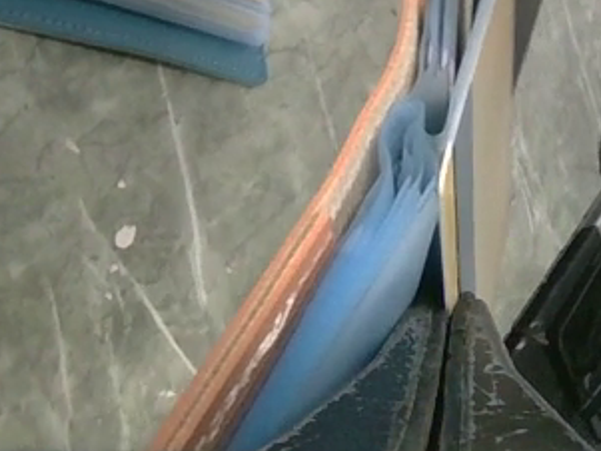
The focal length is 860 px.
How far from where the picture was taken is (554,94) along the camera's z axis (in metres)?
0.507

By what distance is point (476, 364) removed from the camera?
0.347 ft

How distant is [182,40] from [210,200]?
5.1 centimetres

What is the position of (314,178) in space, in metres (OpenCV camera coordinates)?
(0.007, -0.017, 0.328)

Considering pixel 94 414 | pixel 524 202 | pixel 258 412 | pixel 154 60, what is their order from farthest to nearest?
pixel 524 202, pixel 154 60, pixel 94 414, pixel 258 412

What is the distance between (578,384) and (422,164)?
1.150ft

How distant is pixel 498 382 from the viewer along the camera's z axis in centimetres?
9.9

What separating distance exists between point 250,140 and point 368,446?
23.0 centimetres

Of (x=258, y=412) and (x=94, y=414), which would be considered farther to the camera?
(x=94, y=414)

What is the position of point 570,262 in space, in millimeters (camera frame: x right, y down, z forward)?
(152, 21, 470)

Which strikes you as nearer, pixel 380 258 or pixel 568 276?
pixel 380 258

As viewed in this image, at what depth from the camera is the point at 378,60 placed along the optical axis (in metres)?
0.375

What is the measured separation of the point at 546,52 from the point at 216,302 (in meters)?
0.314

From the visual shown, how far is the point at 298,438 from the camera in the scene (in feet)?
0.284

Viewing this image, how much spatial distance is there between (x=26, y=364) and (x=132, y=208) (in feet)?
0.179

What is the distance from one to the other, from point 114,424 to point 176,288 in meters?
0.044

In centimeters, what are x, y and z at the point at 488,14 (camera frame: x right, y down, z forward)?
(3.1, -3.5, 13.9)

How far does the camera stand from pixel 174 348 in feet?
0.872

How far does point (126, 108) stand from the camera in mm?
273

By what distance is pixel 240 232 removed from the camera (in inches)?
11.62

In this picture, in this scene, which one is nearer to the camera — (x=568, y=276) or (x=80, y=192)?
(x=80, y=192)

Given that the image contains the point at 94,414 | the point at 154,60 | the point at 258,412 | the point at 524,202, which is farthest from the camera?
the point at 524,202

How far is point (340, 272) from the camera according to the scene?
98 mm
